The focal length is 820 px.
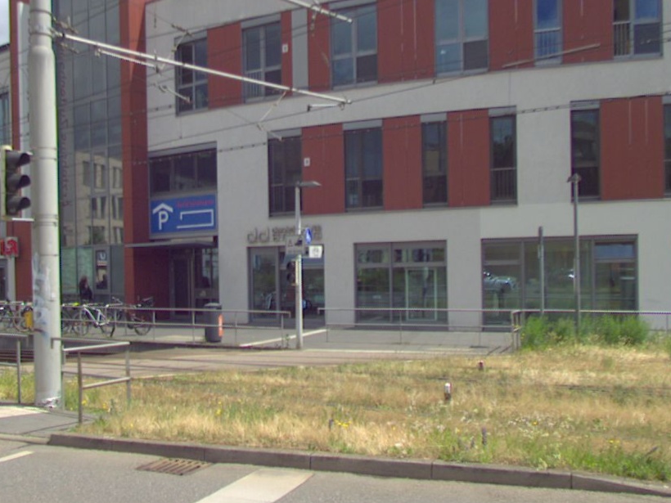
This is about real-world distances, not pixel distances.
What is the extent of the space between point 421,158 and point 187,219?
29.8 ft

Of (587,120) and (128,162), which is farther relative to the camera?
(128,162)

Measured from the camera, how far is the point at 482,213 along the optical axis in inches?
1027

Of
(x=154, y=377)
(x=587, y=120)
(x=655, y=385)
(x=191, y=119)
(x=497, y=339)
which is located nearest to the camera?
(x=655, y=385)

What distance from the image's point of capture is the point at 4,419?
930cm

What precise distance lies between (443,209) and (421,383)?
44.5ft

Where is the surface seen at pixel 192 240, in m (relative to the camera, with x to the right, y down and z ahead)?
(-5.38, -0.42, 30.18)

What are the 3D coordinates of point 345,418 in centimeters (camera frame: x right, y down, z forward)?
(10, 185, 937)

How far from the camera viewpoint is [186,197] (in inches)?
1190

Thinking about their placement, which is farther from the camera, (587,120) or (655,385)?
(587,120)

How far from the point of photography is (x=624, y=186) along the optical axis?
25431 millimetres

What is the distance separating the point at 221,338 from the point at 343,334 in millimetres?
4691

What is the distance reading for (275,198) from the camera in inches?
1124

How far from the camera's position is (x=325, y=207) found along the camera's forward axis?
90.6ft

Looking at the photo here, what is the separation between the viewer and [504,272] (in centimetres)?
2612

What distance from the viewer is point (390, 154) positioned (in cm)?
2686

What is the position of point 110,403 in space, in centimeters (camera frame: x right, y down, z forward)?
(-291, 192, 1024)

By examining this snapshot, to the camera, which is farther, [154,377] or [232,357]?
[232,357]

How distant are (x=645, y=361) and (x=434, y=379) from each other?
4.05 m

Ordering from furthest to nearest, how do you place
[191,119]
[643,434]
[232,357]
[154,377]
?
[191,119] → [232,357] → [154,377] → [643,434]

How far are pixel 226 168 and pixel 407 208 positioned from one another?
22.6ft

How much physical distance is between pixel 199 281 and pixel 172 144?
601 cm

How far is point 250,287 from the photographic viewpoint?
28874 mm
